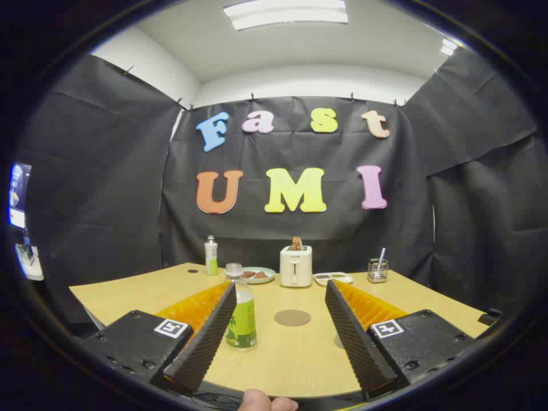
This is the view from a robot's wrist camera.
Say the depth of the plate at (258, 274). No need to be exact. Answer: 77 centimeters
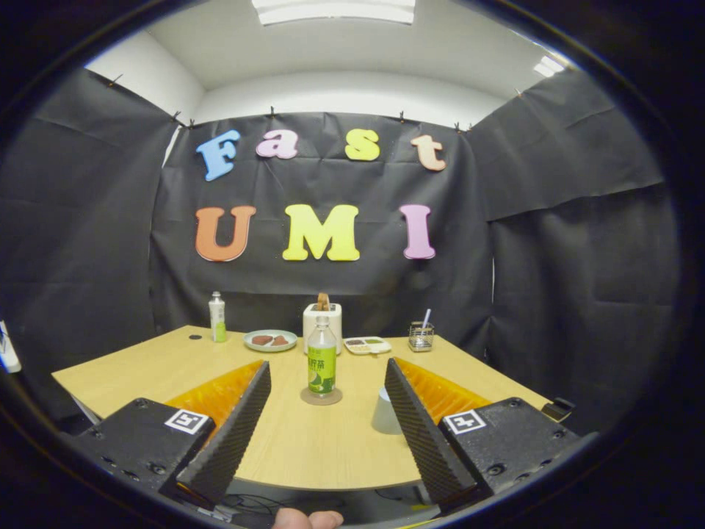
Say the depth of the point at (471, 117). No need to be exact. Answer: 129 centimeters
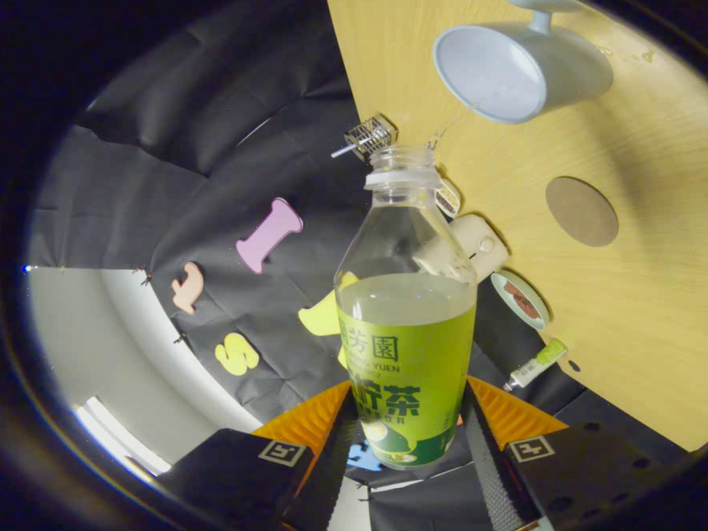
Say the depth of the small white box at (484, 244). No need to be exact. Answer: 47 centimeters
